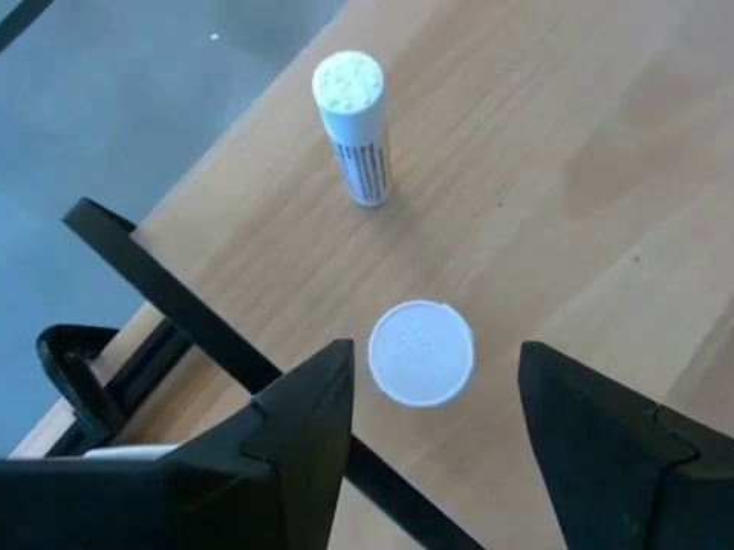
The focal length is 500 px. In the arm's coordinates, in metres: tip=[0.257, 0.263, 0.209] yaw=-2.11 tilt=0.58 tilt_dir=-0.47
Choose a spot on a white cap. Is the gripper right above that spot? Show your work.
White cap: pixel (419, 353)
Where the gripper would land: (444, 368)
Error right in the picture ≈ -0.006 m
Error up in the picture ≈ 0.004 m
Picture right, in the arm's axes = (cos(yaw), sin(yaw)) = (cos(-2.11), sin(-2.11)) = (-0.513, -0.858)
Picture up, in the arm's axes = (-sin(yaw), cos(yaw)) = (0.858, -0.513)
Move = error right · picture right + error up · picture up = -0.006 · (-0.513, -0.858) + 0.004 · (0.858, -0.513) = (0.007, 0.003) m
Target = tip + move = (0.257, 0.263) + (0.007, 0.003) = (0.264, 0.266) m
Distance to move = √(0.007² + 0.003²) = 0.008 m
Lined up (within 0.02 m)? 0.008 < 0.02, so yes
